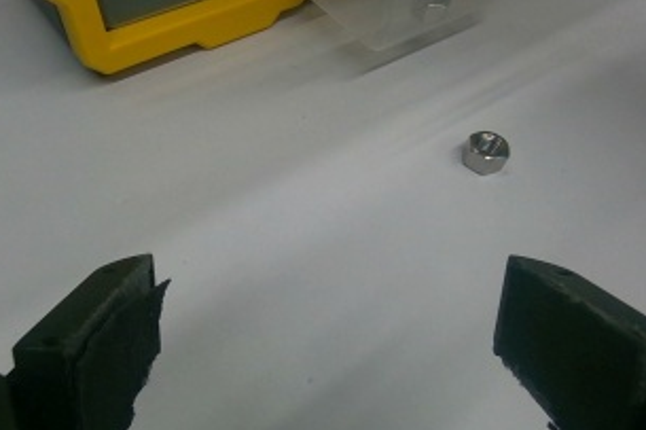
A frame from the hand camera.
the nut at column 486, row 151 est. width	22 mm.
